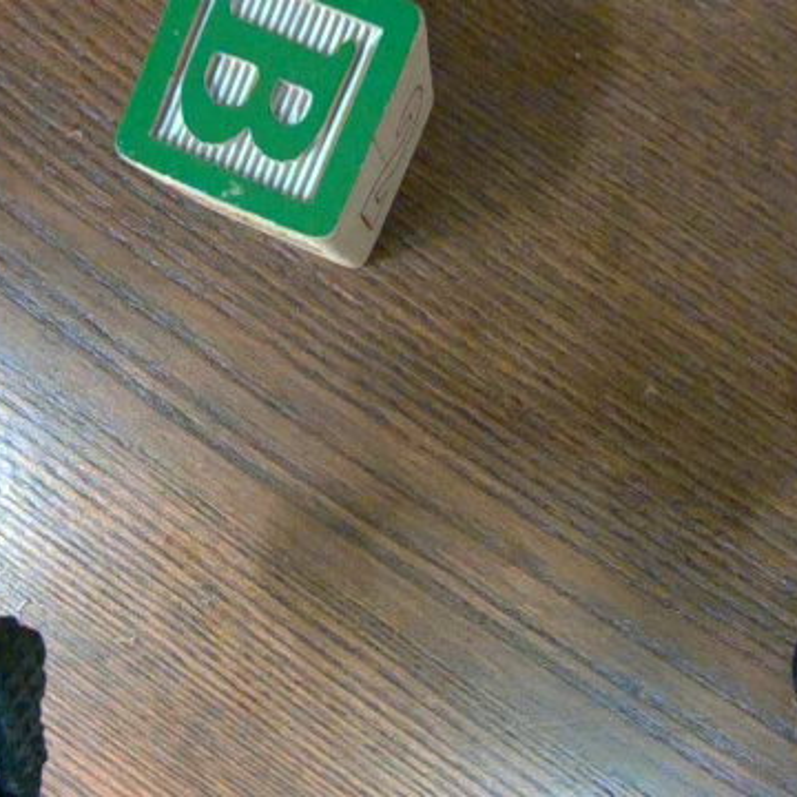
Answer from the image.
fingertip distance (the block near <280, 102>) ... 0.07 m
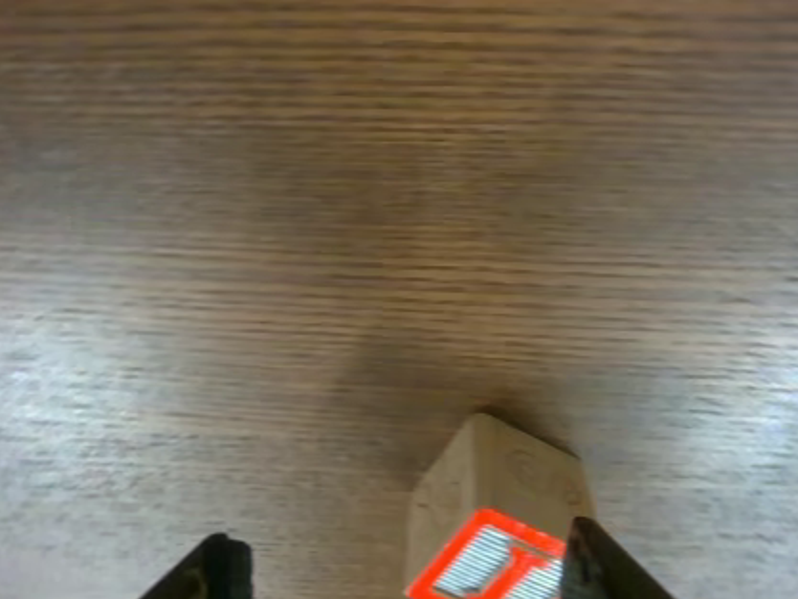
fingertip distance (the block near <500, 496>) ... 0.03 m
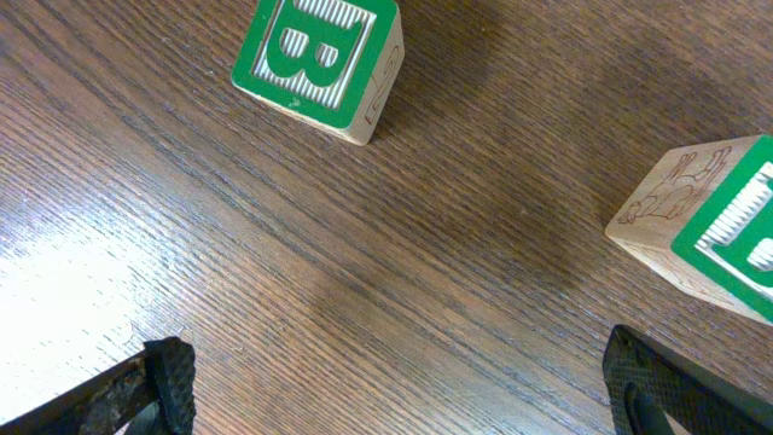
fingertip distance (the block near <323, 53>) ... 0.07 m
